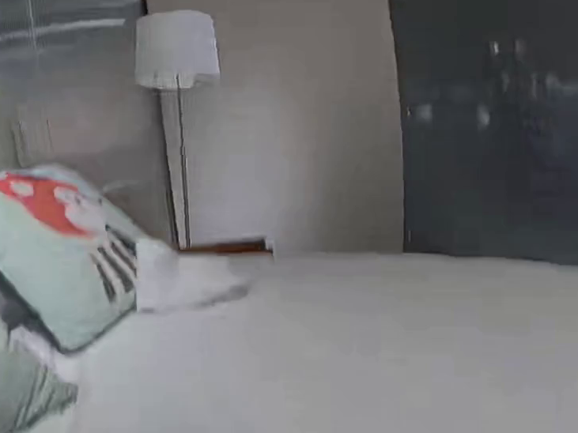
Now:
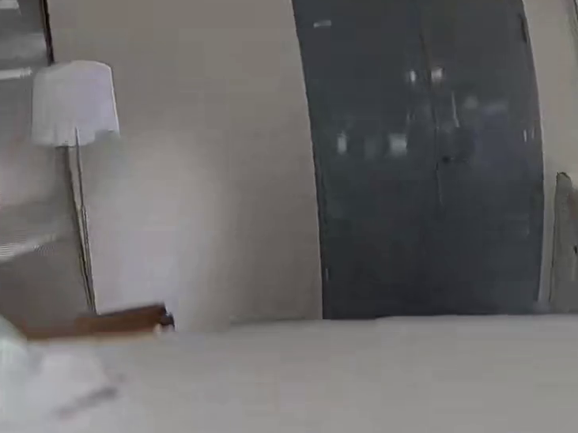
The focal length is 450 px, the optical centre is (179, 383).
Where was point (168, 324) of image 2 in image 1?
[270, 254]
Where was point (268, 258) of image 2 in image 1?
[352, 213]
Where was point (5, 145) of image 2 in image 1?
[105, 86]
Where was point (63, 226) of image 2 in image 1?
[155, 168]
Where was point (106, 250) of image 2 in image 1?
[195, 194]
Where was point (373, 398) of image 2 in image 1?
[477, 311]
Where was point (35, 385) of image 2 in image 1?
[173, 281]
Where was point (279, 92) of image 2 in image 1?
[369, 53]
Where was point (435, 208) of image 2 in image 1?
[514, 179]
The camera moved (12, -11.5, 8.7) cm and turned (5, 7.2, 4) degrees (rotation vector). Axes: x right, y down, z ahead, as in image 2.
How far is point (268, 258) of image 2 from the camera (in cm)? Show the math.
Same point in image 1: (352, 213)
Lens distortion: too large to triangulate
Depth ≈ 240.2 cm
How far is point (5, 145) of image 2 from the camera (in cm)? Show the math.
Same point in image 1: (105, 86)
Lens distortion: too large to triangulate
Depth ≈ 172.4 cm
